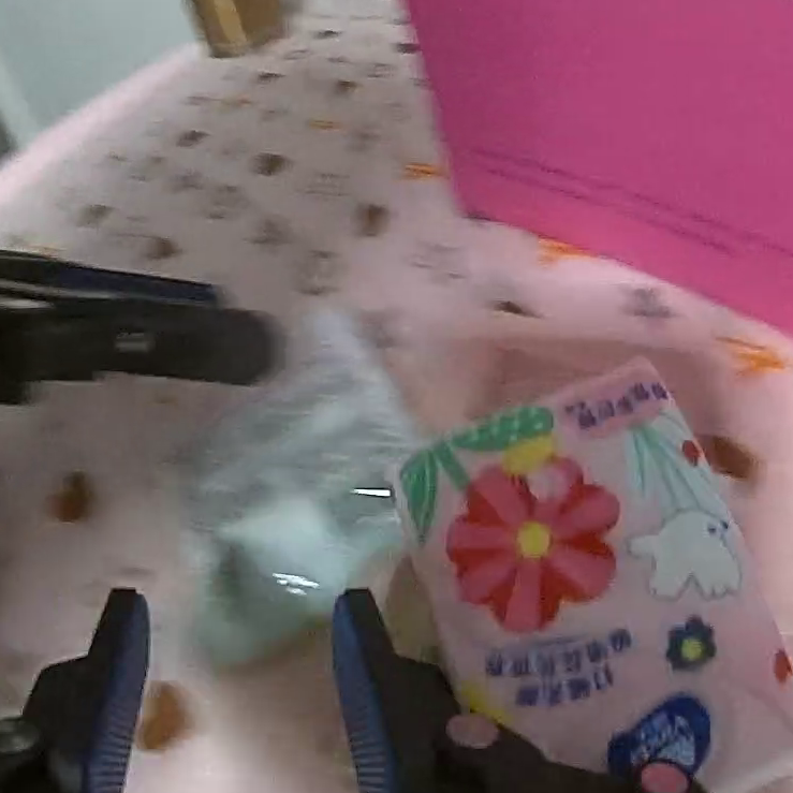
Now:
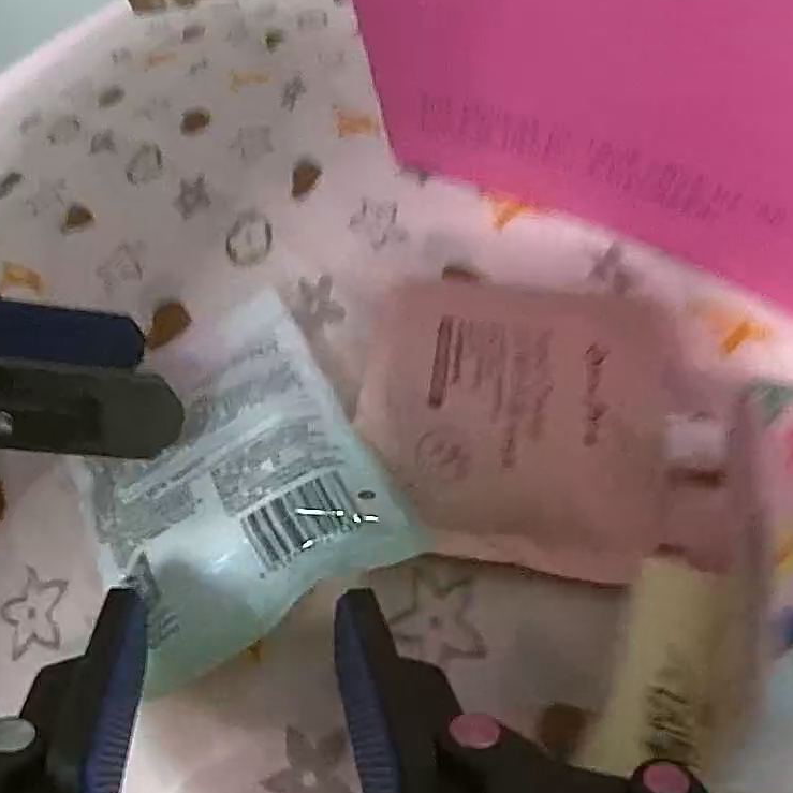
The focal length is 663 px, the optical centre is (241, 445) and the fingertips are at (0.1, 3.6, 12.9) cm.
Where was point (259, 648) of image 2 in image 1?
[315, 627]
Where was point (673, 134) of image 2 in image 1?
[704, 184]
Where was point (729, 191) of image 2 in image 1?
[753, 234]
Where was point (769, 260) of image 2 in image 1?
[790, 296]
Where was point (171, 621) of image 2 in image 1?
[236, 603]
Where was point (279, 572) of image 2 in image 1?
[338, 556]
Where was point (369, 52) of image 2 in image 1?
[435, 104]
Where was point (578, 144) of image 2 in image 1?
[620, 194]
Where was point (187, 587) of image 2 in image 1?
[250, 572]
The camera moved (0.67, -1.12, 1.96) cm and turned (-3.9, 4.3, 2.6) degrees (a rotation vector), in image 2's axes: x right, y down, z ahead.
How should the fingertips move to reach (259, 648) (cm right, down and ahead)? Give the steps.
Match in image 1: (315, 627)
Lens distortion: small
With the camera's turn undone = (315, 627) rotated by (3.9, -4.3, -2.6) degrees = (271, 576)
Shift in y = 576 - 648 = -72 px
Pixels from centre = 576 - 445 = 131 px
Depth = (focal length * move down - pixels from centre * move ahead) / shift = (663 * (-1.12) - 131 * 1.96) / (-72) = (-742.56 - 256.76) / (-72) = -999.32 / (-72) = 13.9 cm
Right of the camera = (x - centre x) * depth / focal length = (259 - 241) * 13.9 / 663 = 0.4 cm
Down from the camera = (y - centre y) * depth / focal length = (648 - 445) * 13.9 / 663 = 4.3 cm
From the fingertips = (right, down, depth) - fingertips = (0.4, 4.3, 13.9) - (0.1, 3.6, 12.9) = (0.3, 0.7, 1.0) cm
If I closed now, would that point be between the fingertips? maybe
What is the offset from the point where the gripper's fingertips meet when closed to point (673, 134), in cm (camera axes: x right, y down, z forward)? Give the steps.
Match in image 1: (704, 184)
Lens distortion: too large to triangulate
Depth by eye ≈ 11.7 cm
Right of the camera ≈ 10.0 cm
Down from the camera ≈ -7.2 cm
From the fingertips = (right, down, depth) - fingertips = (10.0, -7.2, 11.7) - (0.1, 3.6, 12.9) = (9.9, -10.8, -1.2) cm
If I closed now, would that point be between the fingertips? no
